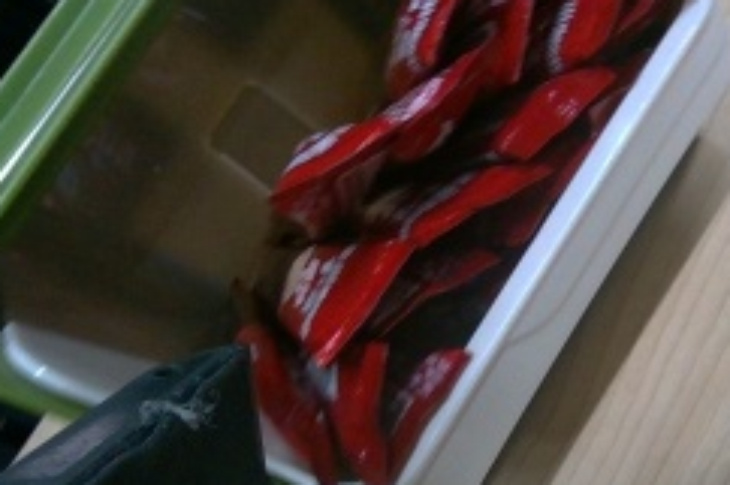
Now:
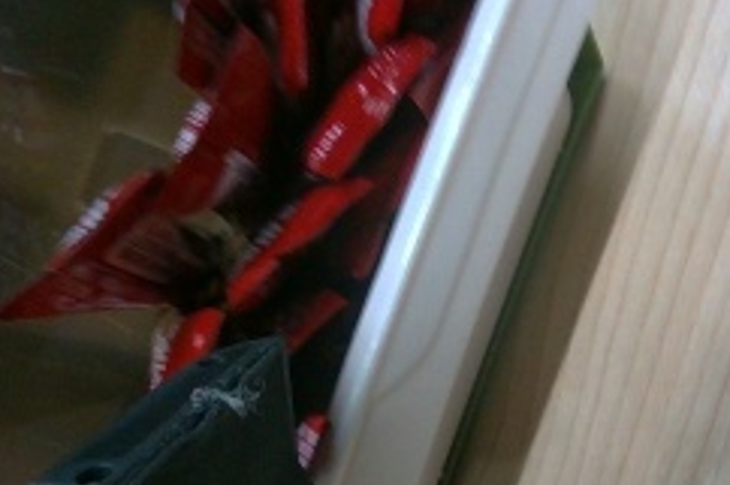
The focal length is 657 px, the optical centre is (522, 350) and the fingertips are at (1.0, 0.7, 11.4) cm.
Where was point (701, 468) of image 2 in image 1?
out of view
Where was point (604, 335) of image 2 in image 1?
[666, 348]
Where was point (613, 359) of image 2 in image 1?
[671, 369]
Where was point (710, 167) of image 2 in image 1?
out of view
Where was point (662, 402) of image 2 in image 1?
[710, 410]
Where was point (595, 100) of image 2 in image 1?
[687, 153]
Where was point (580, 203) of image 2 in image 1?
[660, 234]
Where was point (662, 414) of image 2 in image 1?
[708, 420]
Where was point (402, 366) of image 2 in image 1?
[534, 321]
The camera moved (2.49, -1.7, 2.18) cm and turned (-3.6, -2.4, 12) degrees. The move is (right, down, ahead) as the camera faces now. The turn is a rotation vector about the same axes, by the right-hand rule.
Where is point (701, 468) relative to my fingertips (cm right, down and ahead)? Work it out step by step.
Match in image 1: out of view, so can't triangulate
Depth by eye ≈ 12.9 cm
Right of the camera = (x − centre x) × depth ÷ focal length = (701 − 522) × 12.9 ÷ 657 = 3.5 cm
Down from the camera = (y − centre y) × depth ÷ focal length = (468 − 350) × 12.9 ÷ 657 = 2.3 cm
From the fingertips = (right, down, depth) − fingertips = (3.5, 2.3, 12.9) − (1.0, 0.7, 11.4) = (2.5, 1.6, 1.5) cm
Between the fingers? no
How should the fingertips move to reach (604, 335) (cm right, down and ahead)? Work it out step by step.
Match in image 1: (666, 348)
Lens distortion: small
Without the rotation = (666, 348) rotated by (3.6, 2.4, -12) degrees = (688, 273)
Shift in x = 688 − 604 = 84 px
Pixels from centre = 688 − 522 = 166 px
Depth = (focal length × move right − pixels from centre × move ahead) ÷ shift = (657 × 2.49 − 166 × 2.18) ÷ 84 = (1635.93 − 361.88) ÷ 84 = 1274.05 ÷ 84 = 15.2 cm
Right of the camera = (x − centre x) × depth ÷ focal length = (604 − 522) × 15.2 ÷ 657 = 1.9 cm
Down from the camera = (y − centre y) × depth ÷ focal length = (335 − 350) × 15.2 ÷ 657 = -0.3 cm
From the fingertips = (right, down, depth) − fingertips = (1.9, -0.3, 15.2) − (1.0, 0.7, 11.4) = (0.9, -1.0, 3.8) cm
Between the fingers? no
